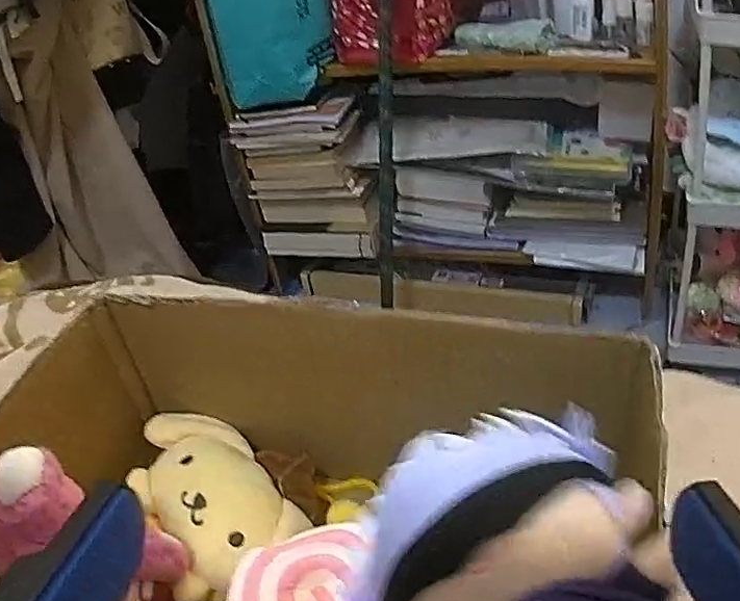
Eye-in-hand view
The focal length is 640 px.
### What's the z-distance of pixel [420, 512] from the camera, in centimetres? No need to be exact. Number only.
15

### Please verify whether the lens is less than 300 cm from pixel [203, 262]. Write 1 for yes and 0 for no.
1

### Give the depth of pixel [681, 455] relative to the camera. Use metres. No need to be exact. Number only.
0.29

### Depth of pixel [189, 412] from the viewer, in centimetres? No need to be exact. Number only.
31

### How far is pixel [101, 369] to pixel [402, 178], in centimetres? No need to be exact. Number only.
77

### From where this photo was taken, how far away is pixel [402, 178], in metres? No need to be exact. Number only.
1.01

